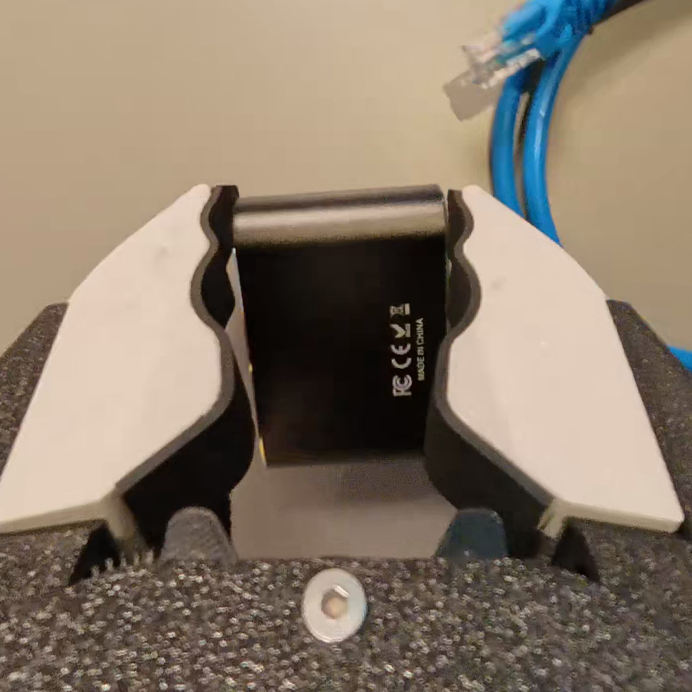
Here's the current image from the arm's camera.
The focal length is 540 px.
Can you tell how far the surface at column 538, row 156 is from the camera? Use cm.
approximately 14.2 centimeters

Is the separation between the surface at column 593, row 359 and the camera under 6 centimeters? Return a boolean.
false

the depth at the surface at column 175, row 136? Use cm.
approximately 15.6 centimeters

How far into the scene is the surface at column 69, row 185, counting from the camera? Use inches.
approximately 6.3 inches

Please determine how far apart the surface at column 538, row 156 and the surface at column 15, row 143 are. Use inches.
approximately 6.2 inches

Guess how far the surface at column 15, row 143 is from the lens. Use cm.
approximately 15.8 centimeters

